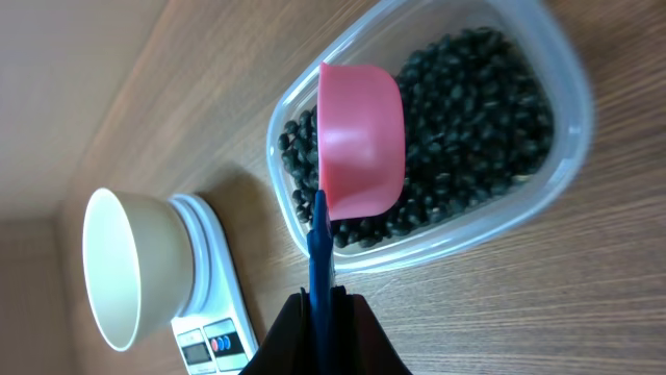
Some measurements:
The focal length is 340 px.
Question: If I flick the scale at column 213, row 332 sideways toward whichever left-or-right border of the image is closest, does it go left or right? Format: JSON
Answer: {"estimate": "left"}

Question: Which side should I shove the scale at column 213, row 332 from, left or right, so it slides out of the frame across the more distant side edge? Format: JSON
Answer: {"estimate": "left"}

